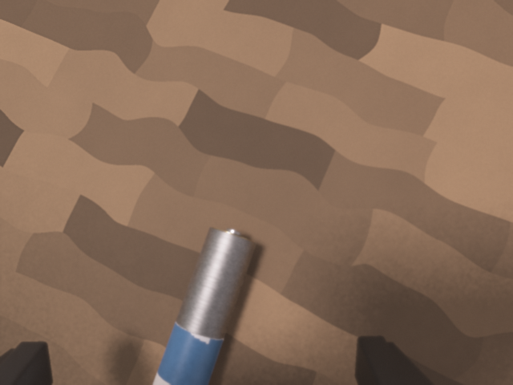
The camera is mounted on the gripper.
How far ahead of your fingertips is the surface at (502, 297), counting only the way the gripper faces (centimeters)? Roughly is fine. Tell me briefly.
Approx. 2 cm.

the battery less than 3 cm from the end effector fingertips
yes

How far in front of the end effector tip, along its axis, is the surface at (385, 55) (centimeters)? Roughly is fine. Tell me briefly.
Roughly 5 cm ahead of the tips.

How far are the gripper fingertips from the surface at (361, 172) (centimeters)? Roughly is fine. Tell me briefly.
It's 7 cm.

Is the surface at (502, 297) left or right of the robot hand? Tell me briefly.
Pretty sure it's right.

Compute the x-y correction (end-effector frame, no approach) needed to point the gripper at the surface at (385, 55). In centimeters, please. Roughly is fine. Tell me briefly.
I'd say 5 cm to the right and 7 cm up.

